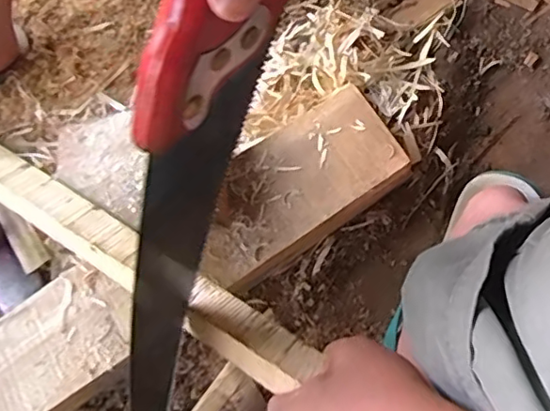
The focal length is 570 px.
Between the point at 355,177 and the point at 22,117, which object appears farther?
the point at 22,117

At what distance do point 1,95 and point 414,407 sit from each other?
50.6cm

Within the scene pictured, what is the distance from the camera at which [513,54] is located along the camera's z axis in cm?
54.7

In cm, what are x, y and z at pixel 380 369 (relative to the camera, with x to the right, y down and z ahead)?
(6.0, 8.9, 32.9)

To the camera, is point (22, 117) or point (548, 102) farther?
point (22, 117)

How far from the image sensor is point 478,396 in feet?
0.91

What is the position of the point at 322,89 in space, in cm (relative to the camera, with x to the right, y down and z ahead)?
(4.7, -11.4, 54.9)

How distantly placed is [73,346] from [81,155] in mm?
154

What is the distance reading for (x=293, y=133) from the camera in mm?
524

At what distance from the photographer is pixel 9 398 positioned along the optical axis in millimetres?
521

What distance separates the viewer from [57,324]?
20.82 inches

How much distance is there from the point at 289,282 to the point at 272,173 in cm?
10.8

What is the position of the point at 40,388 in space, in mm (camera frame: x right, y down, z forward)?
(-175, 136, 517)

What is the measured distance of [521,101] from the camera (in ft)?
1.79

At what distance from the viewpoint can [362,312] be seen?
0.55 meters

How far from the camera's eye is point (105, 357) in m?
0.51

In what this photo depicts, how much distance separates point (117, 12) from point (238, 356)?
42.3 cm

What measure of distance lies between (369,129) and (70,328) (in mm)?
296

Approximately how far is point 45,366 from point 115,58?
29.4cm

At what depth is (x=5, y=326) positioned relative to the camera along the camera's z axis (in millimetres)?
534
